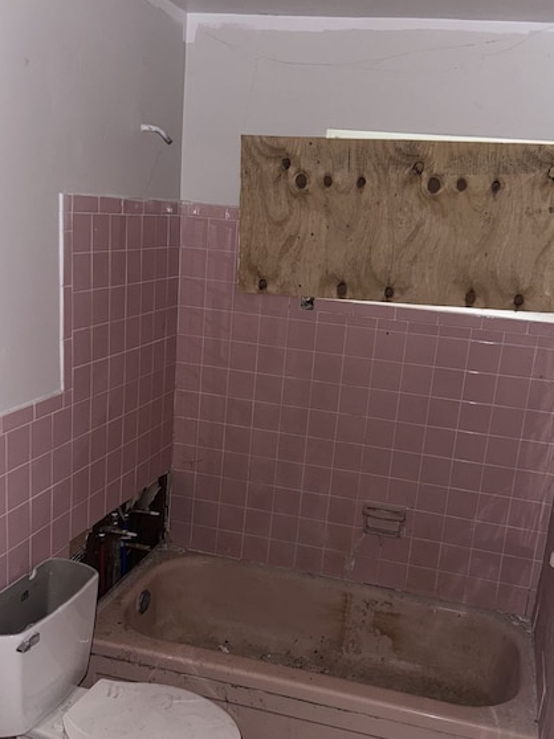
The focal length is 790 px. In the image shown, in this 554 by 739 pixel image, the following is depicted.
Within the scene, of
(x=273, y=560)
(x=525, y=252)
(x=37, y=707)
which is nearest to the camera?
(x=37, y=707)

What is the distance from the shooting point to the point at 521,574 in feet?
9.61

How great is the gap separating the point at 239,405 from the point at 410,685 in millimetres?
1257

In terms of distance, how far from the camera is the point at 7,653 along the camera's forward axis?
196 cm

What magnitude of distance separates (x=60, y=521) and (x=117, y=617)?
493 mm

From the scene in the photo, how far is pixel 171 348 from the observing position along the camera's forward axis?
10.3 feet

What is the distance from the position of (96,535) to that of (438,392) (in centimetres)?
132

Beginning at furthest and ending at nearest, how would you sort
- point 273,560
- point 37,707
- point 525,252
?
1. point 273,560
2. point 525,252
3. point 37,707

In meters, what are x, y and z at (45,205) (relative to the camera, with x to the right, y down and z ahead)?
(-0.63, -0.44, 2.23)

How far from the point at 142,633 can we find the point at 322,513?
828mm

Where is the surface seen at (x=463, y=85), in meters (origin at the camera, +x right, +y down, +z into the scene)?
(0.64, -0.97, 2.74)

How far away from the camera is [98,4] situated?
2357 mm

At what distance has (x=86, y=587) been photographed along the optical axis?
2.26 metres

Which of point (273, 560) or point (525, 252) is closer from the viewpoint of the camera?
point (525, 252)

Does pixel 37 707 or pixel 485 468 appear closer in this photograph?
pixel 37 707

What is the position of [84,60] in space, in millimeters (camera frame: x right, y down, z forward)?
(-544, -873, 2327)

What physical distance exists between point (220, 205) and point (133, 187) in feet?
1.43

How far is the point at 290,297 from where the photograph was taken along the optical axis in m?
3.02

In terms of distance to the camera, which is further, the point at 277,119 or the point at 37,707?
the point at 277,119

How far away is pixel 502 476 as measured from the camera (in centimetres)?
288

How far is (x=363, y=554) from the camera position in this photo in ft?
10.2

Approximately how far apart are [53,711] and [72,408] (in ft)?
2.88

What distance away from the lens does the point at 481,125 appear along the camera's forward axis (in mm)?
2748
